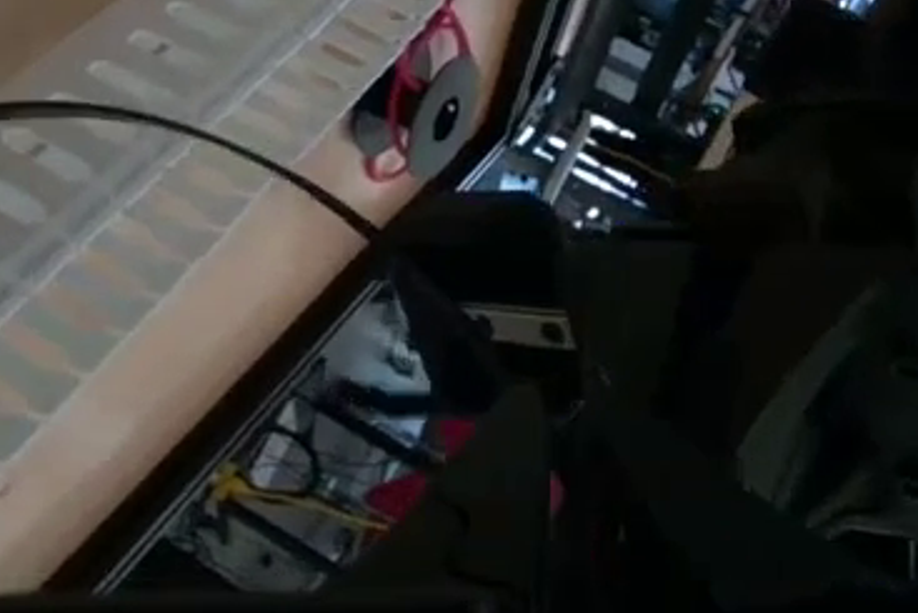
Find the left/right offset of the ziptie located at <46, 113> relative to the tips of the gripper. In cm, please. left 11.6
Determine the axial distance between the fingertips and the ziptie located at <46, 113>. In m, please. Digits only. 0.103
